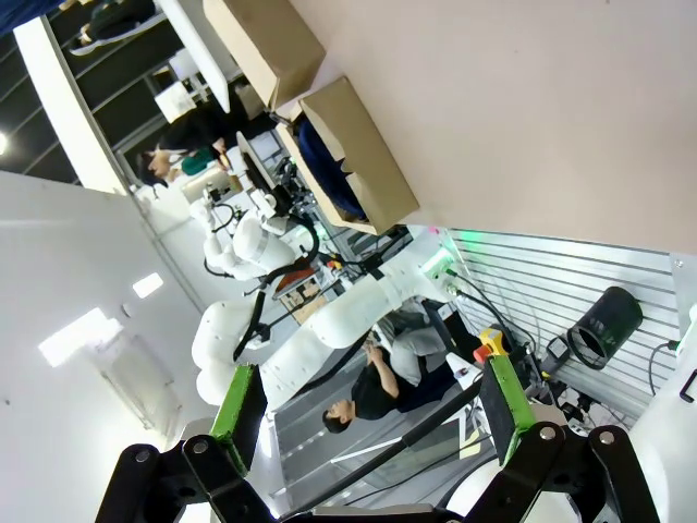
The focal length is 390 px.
* **range to the spot at (53, 27):** 467 cm
* **the spot at (618, 374) vs the spot at (600, 179) nearer camera:** the spot at (600, 179)
* **lens-to-spot at (425, 197) distance:** 60 cm
* **viewer distance to the spot at (184, 80):** 432 cm
* **distance from the spot at (53, 27) to the spot at (600, 179):** 822 cm
* **proximity winner the spot at (150, 218) vs the spot at (578, 130):** the spot at (578, 130)
* **est. distance the spot at (425, 197) to the spot at (184, 80):** 488 cm
